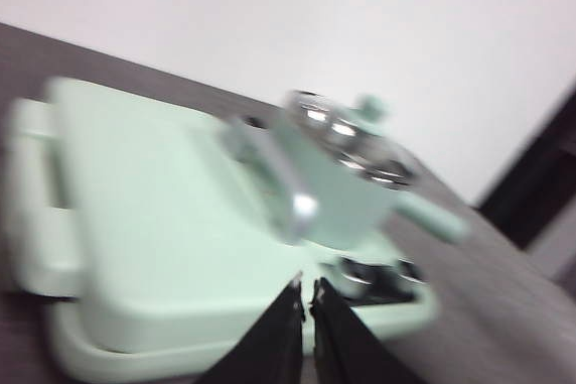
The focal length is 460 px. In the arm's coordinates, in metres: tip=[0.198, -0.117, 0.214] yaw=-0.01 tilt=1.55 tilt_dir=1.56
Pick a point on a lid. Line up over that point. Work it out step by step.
Lid: at (348, 133)
Spot straight below the gripper: below the picture
Offset right in the picture ≈ 0.054 m
Offset up in the picture ≈ 0.328 m
Picture right, in the arm's axes = (cos(yaw), sin(yaw)) = (cos(-0.01), sin(-0.01)) = (1.000, -0.010)
Picture up, in the arm's axes = (-sin(yaw), cos(yaw)) = (0.010, 1.000)
Move = offset right × picture right + offset up × picture up = 0.054 × (1.000, -0.010) + 0.328 × (0.010, 1.000) = (0.057, 0.327) m
Goal = tip + move = (0.198, -0.117) + (0.057, 0.327) = (0.255, 0.210) m
Length of the move = √(0.057² + 0.327²) = 0.332 m
Already lined up (within 0.02 m)? 0.332 ≥ 0.02, so no
